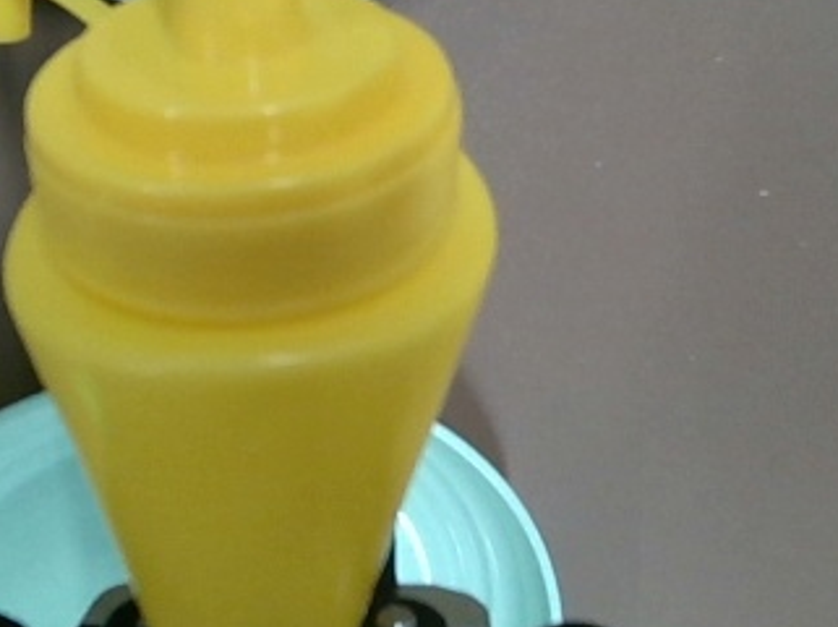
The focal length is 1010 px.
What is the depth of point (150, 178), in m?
0.097
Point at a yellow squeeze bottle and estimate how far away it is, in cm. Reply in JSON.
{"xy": [249, 259], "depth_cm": 9.6}
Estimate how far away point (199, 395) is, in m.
0.094
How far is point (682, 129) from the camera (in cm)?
27.0
